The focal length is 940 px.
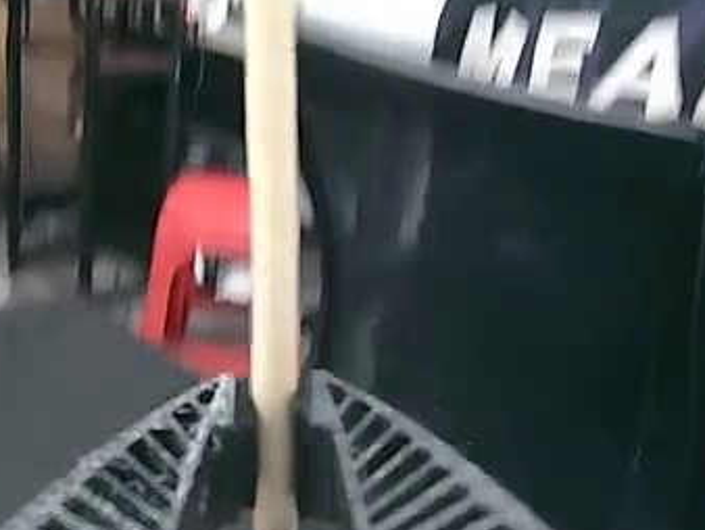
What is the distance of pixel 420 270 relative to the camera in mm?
745

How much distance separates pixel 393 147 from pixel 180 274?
89.6cm

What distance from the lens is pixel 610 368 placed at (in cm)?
67.6

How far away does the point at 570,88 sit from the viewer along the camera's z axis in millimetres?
654

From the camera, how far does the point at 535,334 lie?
2.273 feet

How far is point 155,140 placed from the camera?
2.04m

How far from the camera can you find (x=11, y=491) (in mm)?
471

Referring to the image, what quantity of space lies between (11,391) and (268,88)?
475 mm

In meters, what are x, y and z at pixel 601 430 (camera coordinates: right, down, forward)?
(0.181, 0.120, 0.700)

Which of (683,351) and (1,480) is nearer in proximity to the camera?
(1,480)

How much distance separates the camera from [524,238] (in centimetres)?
67.5

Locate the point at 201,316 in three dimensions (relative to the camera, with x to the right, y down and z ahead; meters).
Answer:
(-0.256, 0.086, 1.596)

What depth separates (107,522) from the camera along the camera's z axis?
0.316ft

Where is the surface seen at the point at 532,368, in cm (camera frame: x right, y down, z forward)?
(13.3, 7.6, 70.5)

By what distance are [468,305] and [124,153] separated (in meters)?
1.44

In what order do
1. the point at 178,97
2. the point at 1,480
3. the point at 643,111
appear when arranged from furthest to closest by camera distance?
the point at 178,97, the point at 643,111, the point at 1,480

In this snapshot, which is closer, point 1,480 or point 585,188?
point 1,480

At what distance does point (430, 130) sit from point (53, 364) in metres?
0.31

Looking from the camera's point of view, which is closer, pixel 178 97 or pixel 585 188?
pixel 585 188

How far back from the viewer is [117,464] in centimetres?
10.5

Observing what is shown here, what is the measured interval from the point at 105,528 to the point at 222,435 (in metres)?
0.02

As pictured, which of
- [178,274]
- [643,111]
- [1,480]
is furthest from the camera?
[178,274]

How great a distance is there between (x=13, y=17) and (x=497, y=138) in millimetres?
1601
